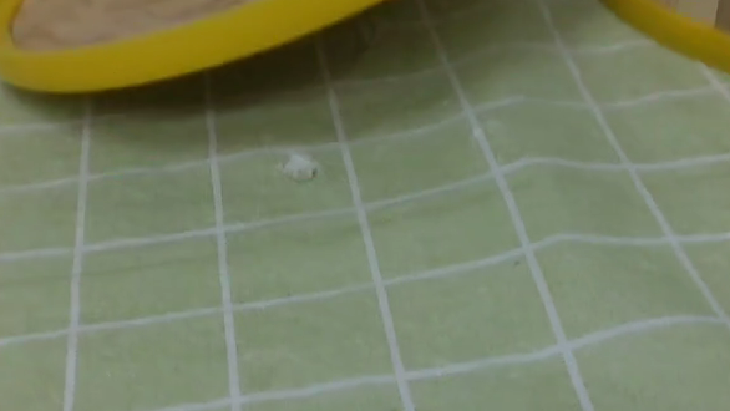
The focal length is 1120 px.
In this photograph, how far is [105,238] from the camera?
1.236 feet

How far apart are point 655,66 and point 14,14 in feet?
0.856

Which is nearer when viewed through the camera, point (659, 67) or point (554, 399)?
point (554, 399)

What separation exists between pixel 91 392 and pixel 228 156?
0.386 feet

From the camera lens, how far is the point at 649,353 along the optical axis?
318mm

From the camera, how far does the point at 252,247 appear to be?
0.368m

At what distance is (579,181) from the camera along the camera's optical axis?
0.381 meters

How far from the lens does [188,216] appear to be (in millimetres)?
384

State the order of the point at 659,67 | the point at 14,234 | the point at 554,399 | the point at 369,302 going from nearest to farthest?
the point at 554,399, the point at 369,302, the point at 14,234, the point at 659,67

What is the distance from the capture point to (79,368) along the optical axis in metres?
0.329

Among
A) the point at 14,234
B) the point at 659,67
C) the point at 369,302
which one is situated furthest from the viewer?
the point at 659,67

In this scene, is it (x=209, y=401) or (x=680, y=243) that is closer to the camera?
(x=209, y=401)

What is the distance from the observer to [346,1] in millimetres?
363

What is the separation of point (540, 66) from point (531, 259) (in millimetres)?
114

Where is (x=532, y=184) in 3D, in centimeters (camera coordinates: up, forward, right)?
(0.7, 37.9, 5.6)

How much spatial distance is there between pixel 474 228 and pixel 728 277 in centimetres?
7.9

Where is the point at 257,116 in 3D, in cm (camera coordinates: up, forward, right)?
(3.4, 42.9, -4.1)

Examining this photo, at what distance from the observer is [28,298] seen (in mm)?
355

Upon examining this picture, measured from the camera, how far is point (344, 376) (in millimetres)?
321

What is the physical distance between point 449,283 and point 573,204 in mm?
54

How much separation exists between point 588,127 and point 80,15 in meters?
0.212

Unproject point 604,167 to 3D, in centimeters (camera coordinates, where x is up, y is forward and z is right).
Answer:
(1.3, 38.9, 8.2)

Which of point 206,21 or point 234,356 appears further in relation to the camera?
point 206,21
